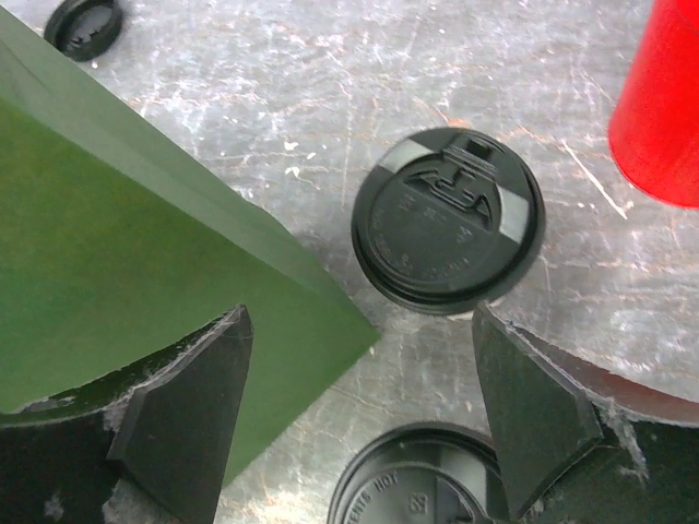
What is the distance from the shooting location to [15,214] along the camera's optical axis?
0.319 ft

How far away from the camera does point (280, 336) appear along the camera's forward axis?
0.734ft

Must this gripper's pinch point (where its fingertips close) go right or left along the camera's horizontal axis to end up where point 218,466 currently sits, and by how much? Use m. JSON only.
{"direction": "left", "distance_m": 0.036}

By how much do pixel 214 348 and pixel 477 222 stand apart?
13.5cm

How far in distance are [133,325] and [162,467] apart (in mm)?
65

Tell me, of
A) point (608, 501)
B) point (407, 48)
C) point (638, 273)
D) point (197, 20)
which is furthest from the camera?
point (197, 20)

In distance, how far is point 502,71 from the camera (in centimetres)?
35.4

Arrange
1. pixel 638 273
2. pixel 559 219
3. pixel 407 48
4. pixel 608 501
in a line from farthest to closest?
pixel 407 48 → pixel 559 219 → pixel 638 273 → pixel 608 501

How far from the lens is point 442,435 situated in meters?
0.19

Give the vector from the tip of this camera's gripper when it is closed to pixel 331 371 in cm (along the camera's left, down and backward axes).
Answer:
(1.5, 5.3, -15.4)

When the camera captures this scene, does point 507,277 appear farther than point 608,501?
Yes

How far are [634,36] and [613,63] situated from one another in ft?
0.09

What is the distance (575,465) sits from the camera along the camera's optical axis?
75 millimetres

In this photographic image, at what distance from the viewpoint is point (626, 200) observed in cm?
30.0

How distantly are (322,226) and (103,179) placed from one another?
25.9cm

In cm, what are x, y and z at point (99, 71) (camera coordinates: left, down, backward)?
(25.8, -19.8, -49.6)

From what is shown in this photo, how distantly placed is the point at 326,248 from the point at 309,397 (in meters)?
0.11

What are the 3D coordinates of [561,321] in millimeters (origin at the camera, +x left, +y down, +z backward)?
(-134, 37, -291)

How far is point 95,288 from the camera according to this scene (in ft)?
0.40

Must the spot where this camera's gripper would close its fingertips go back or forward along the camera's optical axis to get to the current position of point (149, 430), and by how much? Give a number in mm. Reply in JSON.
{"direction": "back", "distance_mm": 70}

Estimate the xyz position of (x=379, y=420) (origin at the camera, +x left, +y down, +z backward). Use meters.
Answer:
(-0.020, 0.104, -0.308)

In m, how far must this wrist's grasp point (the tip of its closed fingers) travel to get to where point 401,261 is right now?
0.07

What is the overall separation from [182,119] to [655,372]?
0.42 metres

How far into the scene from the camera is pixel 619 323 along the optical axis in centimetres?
28.0

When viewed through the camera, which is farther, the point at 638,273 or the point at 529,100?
the point at 529,100

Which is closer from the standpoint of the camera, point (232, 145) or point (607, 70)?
point (607, 70)

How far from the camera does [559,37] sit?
1.142 ft
